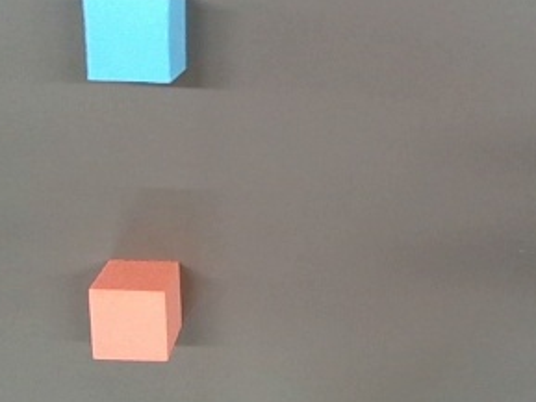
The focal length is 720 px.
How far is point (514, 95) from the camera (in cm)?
58.2
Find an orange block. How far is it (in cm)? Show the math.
Position in the image: (132, 310)
Edge pixels: (135, 260), (135, 362)
Apparent size = 362 − 260 = 102 px
Actual size ≈ 8.5 cm
Depth = focal length × actual size / apparent size = 720 × 8.5 / 102 = 60.0 cm
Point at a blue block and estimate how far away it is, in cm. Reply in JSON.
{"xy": [132, 37], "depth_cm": 49.8}
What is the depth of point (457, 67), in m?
0.573
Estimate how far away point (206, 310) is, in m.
0.634
